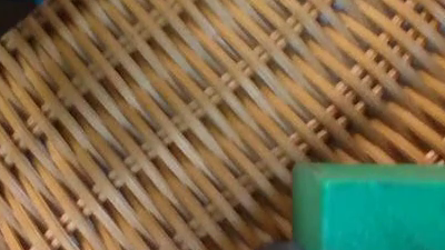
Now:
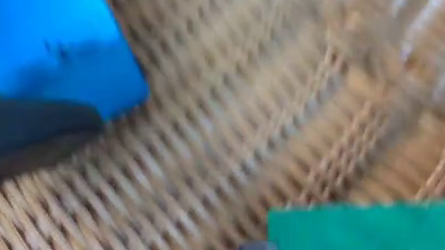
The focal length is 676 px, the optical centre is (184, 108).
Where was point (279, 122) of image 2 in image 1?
[296, 26]
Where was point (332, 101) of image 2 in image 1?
[362, 0]
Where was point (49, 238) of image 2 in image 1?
[11, 165]
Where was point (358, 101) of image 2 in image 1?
[395, 0]
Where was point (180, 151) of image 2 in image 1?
[174, 61]
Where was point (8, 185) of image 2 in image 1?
out of view
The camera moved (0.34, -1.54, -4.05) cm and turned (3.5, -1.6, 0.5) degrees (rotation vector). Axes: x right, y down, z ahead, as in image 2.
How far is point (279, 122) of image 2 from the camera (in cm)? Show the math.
Same point in image 1: (296, 26)
Lens distortion: small
Without the rotation = (296, 26) rotated by (-3.5, 1.6, -0.5) degrees = (314, 66)
Shift in y = 66 - 122 = -56 px
Pixels from centre = 66 - 108 = -42 px
Depth = (focal length * move down - pixels from centre * move ahead) / shift = (676 * (-1.54) - (-42) * (-4.05)) / (-56) = (-1041.04 - 170.1) / (-56) = -1211.14 / (-56) = 21.6 cm
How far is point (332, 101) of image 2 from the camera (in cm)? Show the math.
Same point in image 1: (362, 0)
Lens distortion: small
Without the rotation = (362, 0) rotated by (-3.5, 1.6, -0.5) degrees = (380, 40)
Shift in y = 40 - 101 = -61 px
Pixels from centre = 40 - 108 = -68 px
Depth = (focal length * move down - pixels from centre * move ahead) / shift = (676 * (-1.54) - (-68) * (-4.05)) / (-61) = (-1041.04 - 275.4) / (-61) = -1316.44 / (-61) = 21.6 cm
